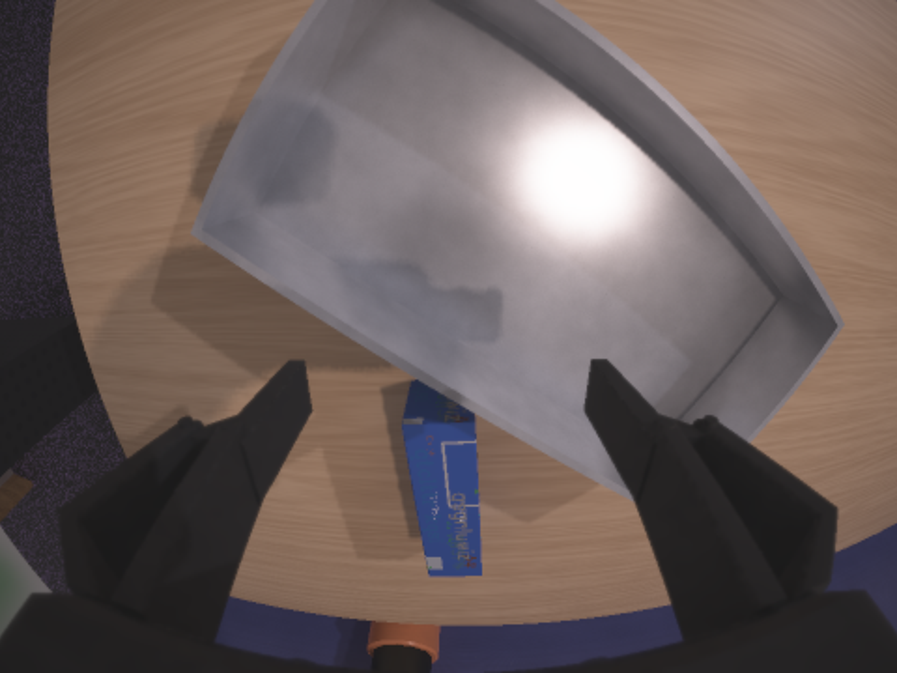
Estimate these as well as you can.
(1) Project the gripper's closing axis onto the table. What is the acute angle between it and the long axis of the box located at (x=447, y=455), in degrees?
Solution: approx. 86 degrees
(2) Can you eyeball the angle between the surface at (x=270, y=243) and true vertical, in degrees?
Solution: approx. 0 degrees
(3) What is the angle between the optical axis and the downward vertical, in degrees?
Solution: approx. 23 degrees
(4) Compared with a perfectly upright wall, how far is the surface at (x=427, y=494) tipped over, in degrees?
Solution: approx. 90 degrees
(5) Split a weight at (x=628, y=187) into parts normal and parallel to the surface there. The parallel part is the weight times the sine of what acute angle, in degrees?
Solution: approx. 0 degrees
